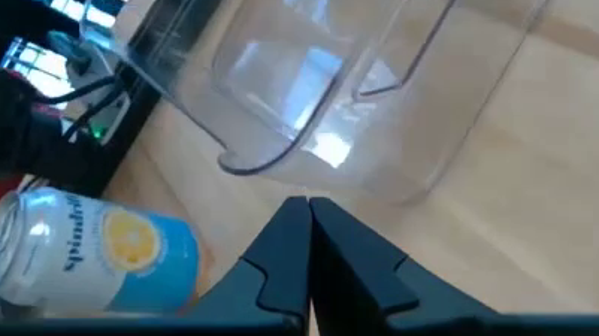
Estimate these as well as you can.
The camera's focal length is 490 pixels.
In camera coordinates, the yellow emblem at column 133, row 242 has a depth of 29 centimetres.
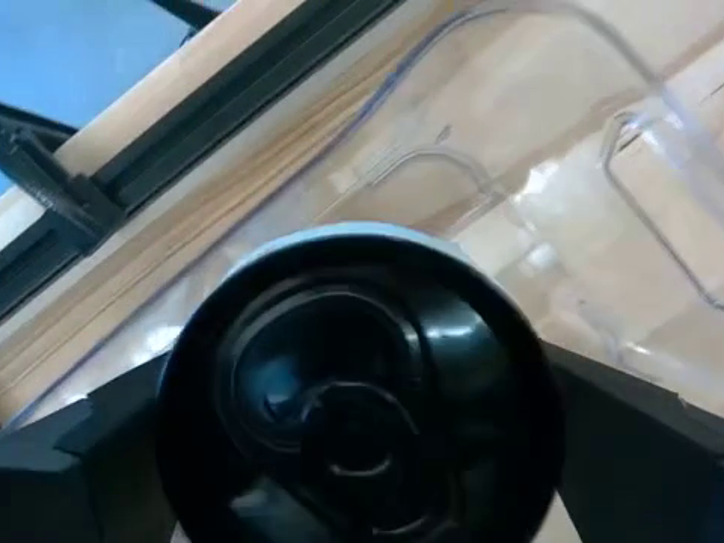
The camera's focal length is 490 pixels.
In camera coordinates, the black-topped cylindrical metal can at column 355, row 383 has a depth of 7 centimetres.
